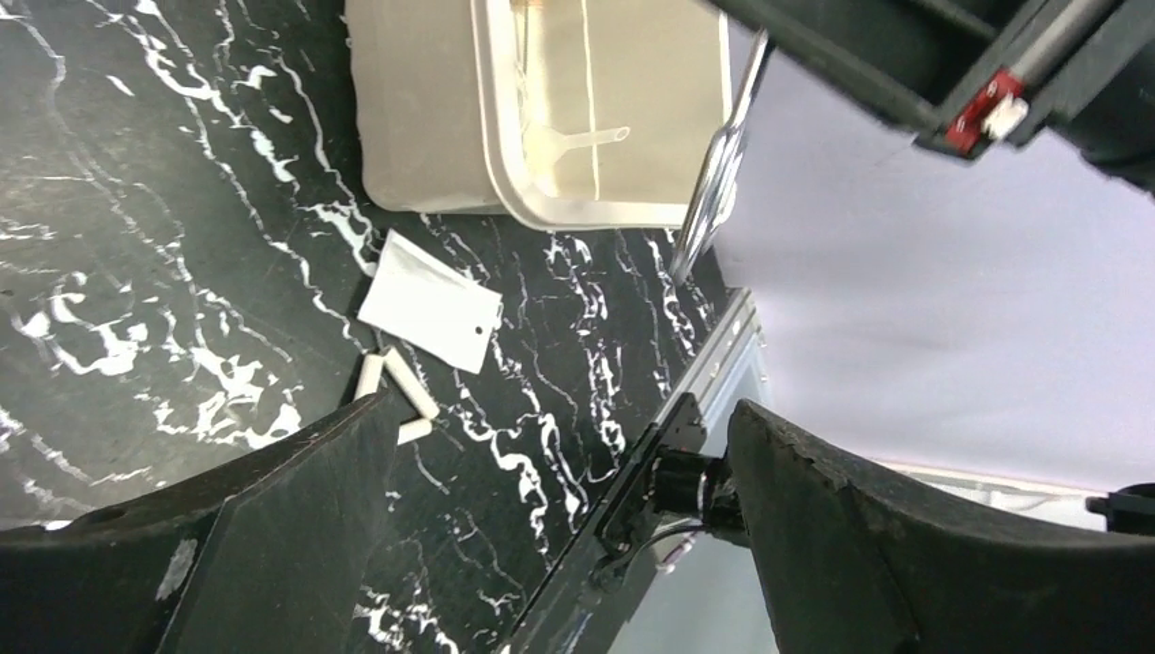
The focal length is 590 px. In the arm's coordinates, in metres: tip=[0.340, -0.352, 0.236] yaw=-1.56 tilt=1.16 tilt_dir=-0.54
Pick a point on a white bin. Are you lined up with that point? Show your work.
White bin: pixel (542, 105)
Where the gripper would land if lowered straight down: (222, 374)
Offset right in the picture: about 0.219 m
Offset up in the picture: about 0.198 m
Picture right, in the arm's axes = (cos(yaw), sin(yaw)) = (cos(-1.56), sin(-1.56)) = (0.011, -1.000)
Picture up, in the arm's axes = (-sin(yaw), cos(yaw)) = (1.000, 0.011)
Move = offset right * picture right + offset up * picture up = 0.219 * (0.011, -1.000) + 0.198 * (1.000, 0.011) = (0.200, -0.217) m
Target = tip + move = (0.340, -0.352) + (0.200, -0.217) = (0.540, -0.569) m
Distance to move = sqrt(0.200^2 + (-0.217)^2) = 0.295 m
Lined up (within 0.02 m)? 0.295 >= 0.02, so no
